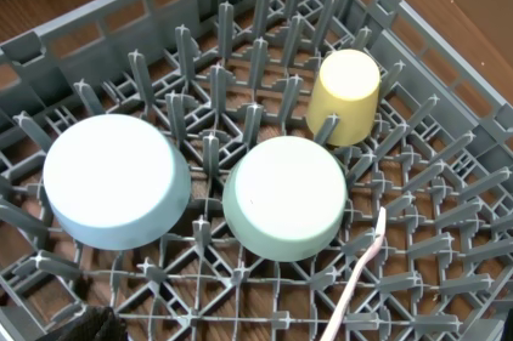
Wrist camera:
1. In this photo, with respect to the grey rack at (496, 214), does the fork at (350, 288) appear left or right?
left
2. Considering only the vertical axis of the image, is the fork at (350, 288) down or up from the grey rack at (496, 214)?
down
3. Do you think the yellow cup at (347, 90) is narrow enough for the gripper fingers if they open to 5 inches? Reply YES or NO.
YES
4. To reach the yellow cup at (347, 90), which vertical direction in the picture must the grey rack at (496, 214) travel?
up
